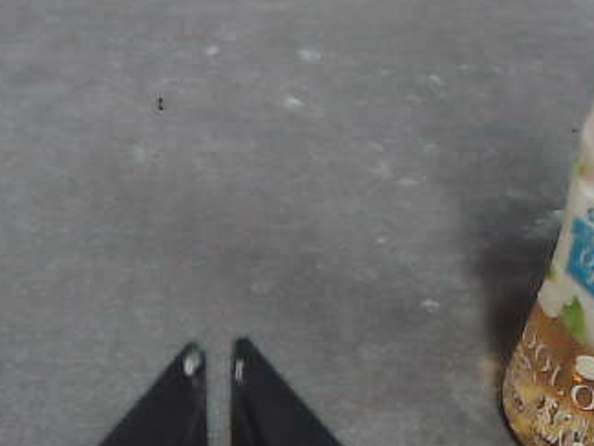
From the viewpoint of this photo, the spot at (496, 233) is 0.397 m away.
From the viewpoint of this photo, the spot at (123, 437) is 0.092 m away.
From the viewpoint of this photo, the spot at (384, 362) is 0.317 m away.
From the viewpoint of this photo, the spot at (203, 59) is 0.523 m away.
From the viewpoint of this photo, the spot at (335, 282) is 0.352 m away.
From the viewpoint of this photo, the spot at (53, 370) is 0.293 m away.
